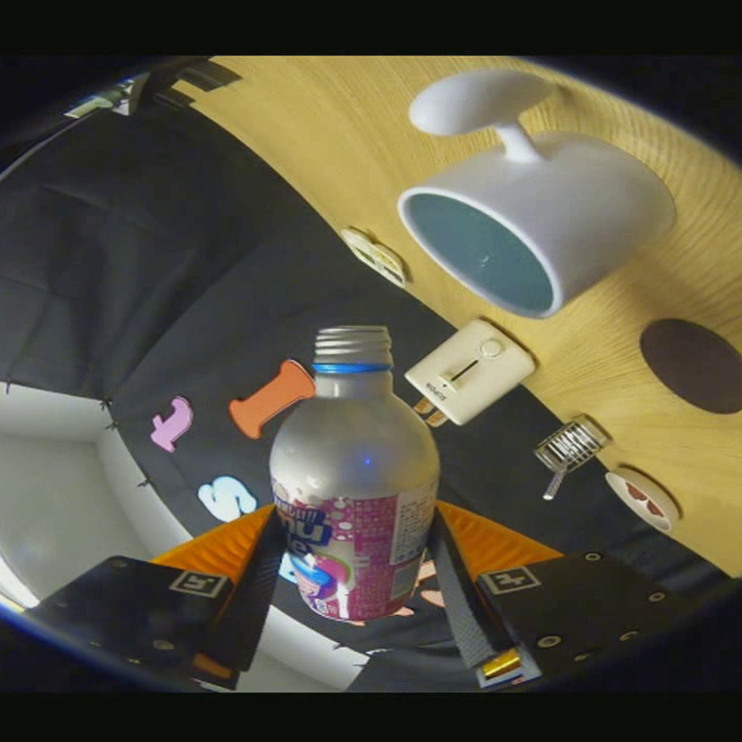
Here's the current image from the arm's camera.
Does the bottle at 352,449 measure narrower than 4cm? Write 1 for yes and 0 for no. 0
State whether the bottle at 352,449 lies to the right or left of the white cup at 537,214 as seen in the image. Left
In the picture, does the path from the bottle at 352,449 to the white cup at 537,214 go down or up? Up
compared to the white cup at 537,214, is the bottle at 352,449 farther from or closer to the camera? Farther
